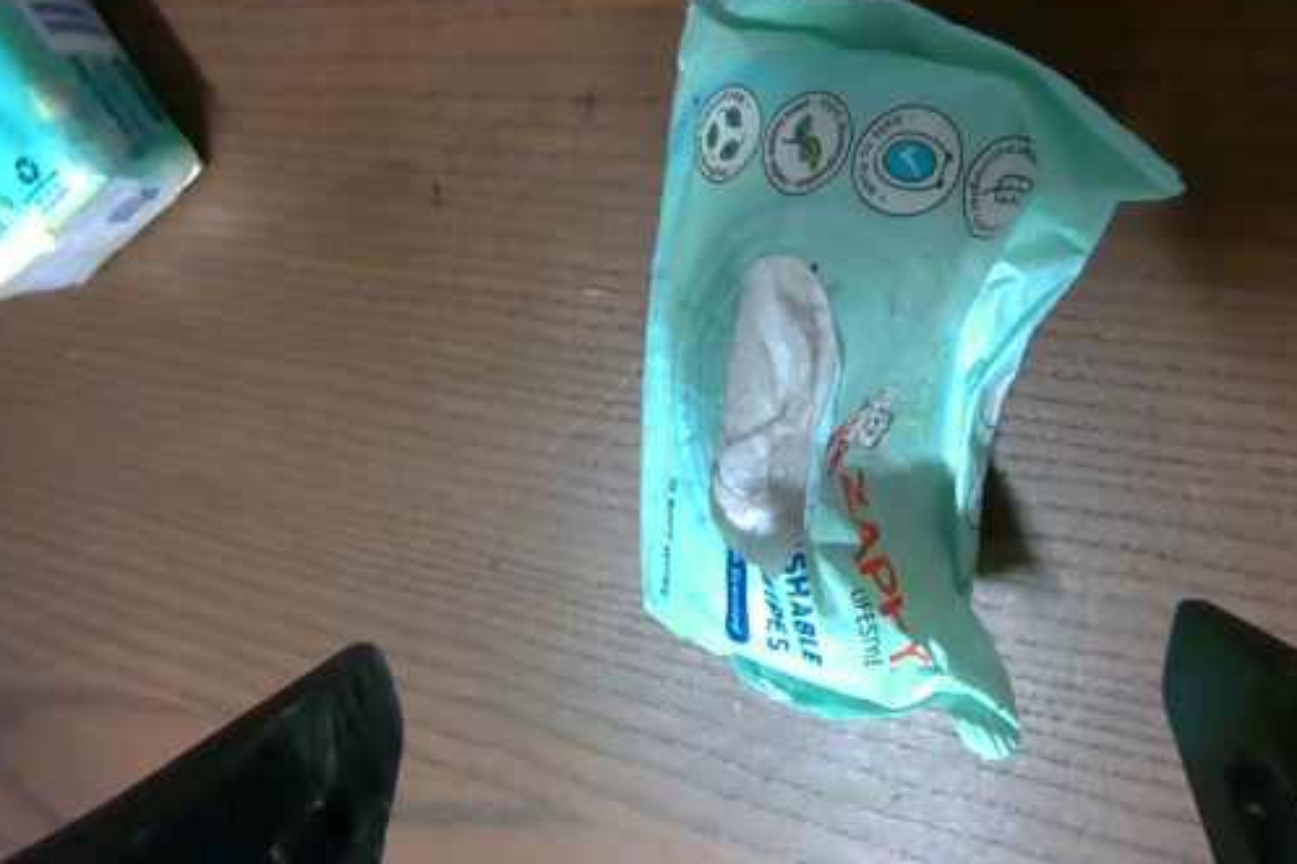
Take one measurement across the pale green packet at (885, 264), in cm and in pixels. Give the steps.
True span ≈ 10.8 cm
Edges: (762, 689), (955, 27)
Span in pixels = √((955 - 762)² + (689 - 27)²) = 690 px
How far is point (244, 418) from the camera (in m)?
0.20
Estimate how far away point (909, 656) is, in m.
0.13
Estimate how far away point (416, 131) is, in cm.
16.5
